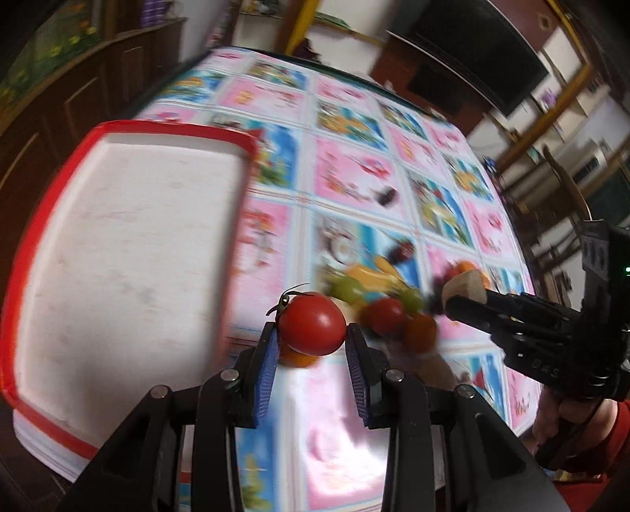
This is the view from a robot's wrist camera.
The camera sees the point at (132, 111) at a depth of 21.7 cm.
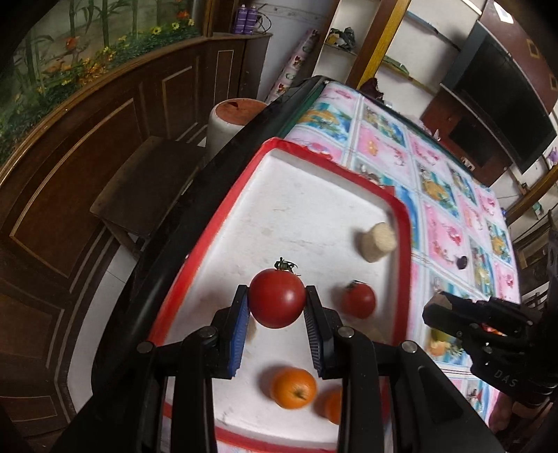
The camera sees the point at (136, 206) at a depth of 48.2 cm.
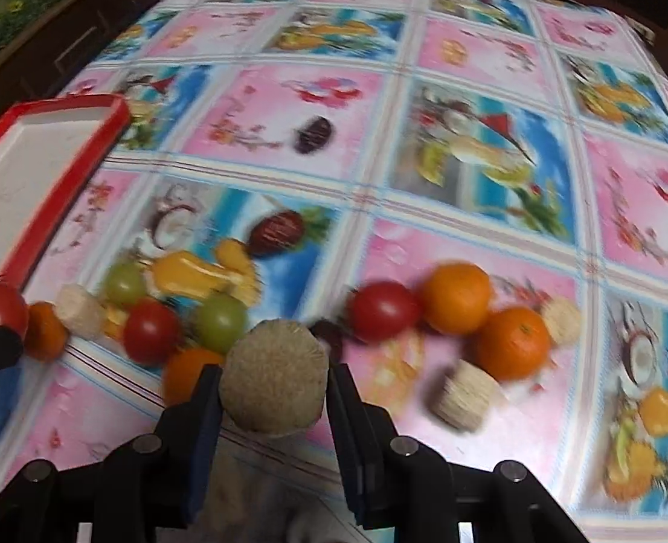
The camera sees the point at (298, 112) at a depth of 25.1 cm.
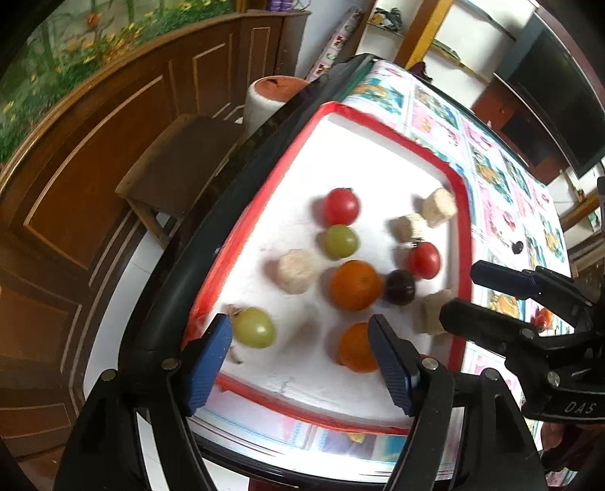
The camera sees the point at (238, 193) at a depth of 19.5 cm.
